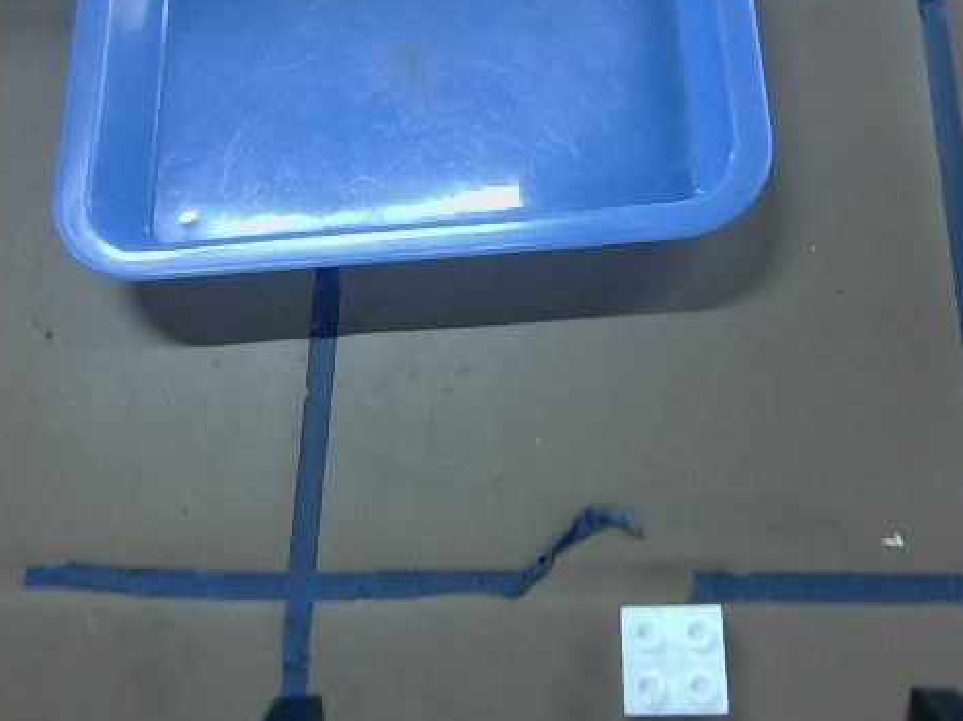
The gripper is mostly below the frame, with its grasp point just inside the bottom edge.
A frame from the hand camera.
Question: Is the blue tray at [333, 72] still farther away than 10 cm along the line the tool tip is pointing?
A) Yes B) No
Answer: A

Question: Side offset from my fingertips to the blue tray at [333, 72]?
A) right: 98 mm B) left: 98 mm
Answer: B

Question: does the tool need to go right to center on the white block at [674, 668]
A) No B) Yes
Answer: B

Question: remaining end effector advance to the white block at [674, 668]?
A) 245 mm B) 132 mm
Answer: B

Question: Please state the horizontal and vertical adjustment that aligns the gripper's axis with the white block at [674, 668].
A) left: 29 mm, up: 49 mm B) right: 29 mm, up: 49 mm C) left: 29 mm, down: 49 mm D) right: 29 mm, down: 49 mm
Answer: D

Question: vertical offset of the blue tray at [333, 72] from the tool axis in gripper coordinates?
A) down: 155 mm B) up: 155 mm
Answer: B

